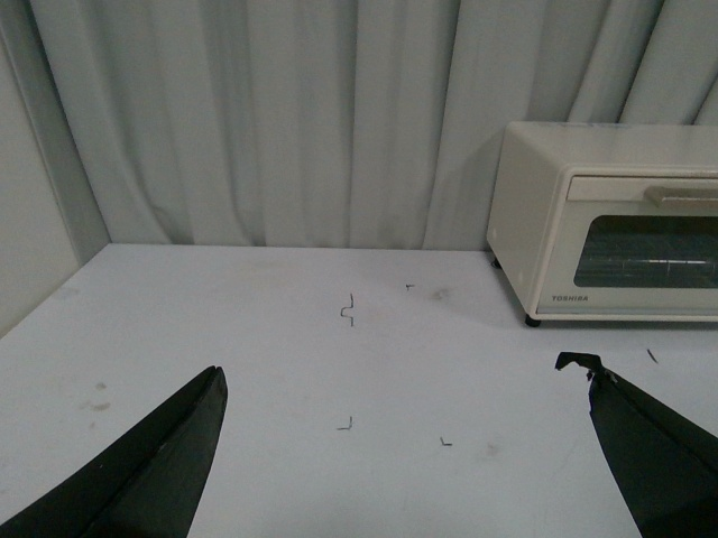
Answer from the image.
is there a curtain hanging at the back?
yes, there is

In the approach direction, what's the distance between the fingertips and the oven @ 606,224?
0.339 m

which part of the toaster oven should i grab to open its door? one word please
handle

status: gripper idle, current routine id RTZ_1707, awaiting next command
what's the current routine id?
the current routine id is RTZ_1707.

From the jaws, how far left or right is the oven @ 606,224?
Right by 0.243 m

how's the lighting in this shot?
it's soft and a bit dim, with no harsh shadows.

